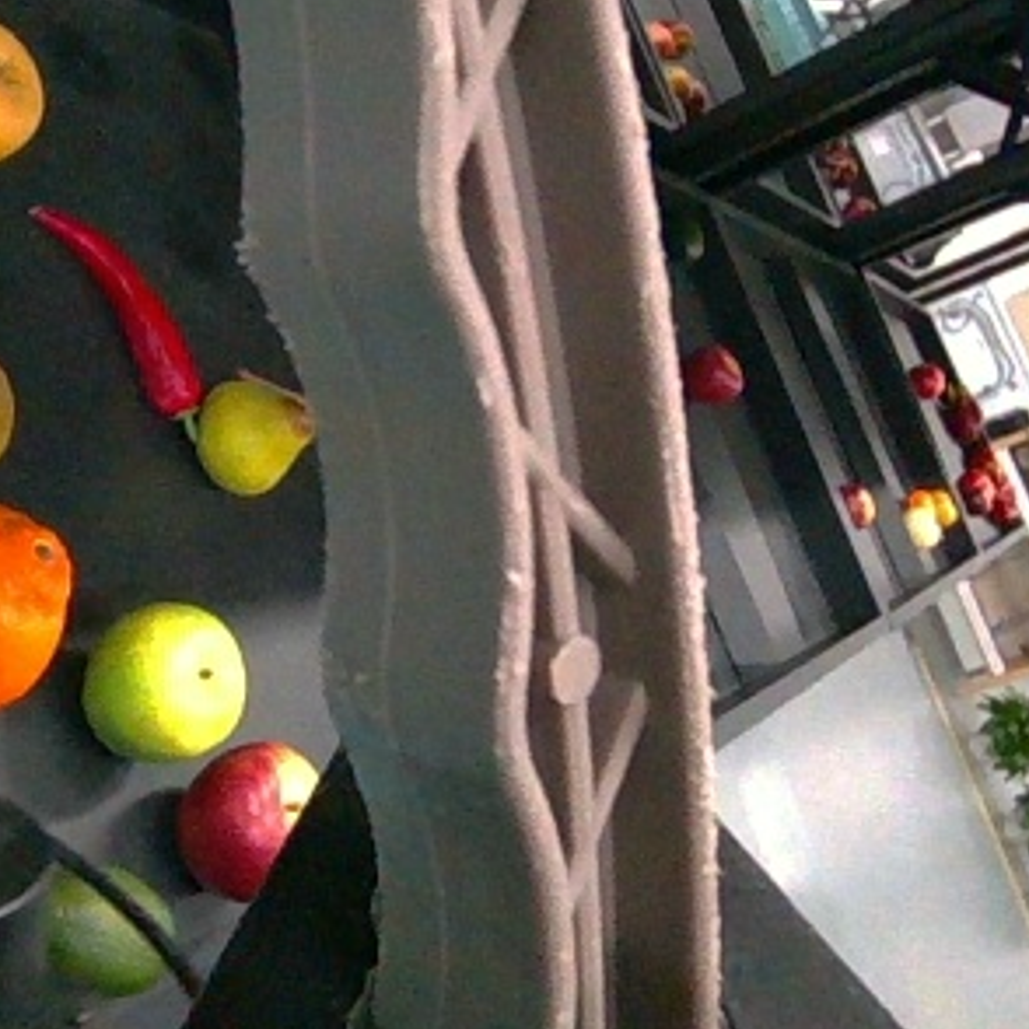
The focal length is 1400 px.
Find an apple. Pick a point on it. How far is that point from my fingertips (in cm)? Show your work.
Where the fingertips would meet: at (479, 740), depth ≈ 10.2 cm
Apple: at (239, 810), depth ≈ 68.6 cm
Ahead = object depth - fingertip depth = 68.6 - 10.2 = 58.4 cm
Right of the fingertips ≈ -6.6 cm
Down from the fingertips ≈ 15.8 cm
Distance = √(ahead² + right² + down²) = √(58.4² + (-6.6)² + 15.8²) = 60.9 cm
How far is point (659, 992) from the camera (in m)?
0.070
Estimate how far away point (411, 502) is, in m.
0.062
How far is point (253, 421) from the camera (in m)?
0.841
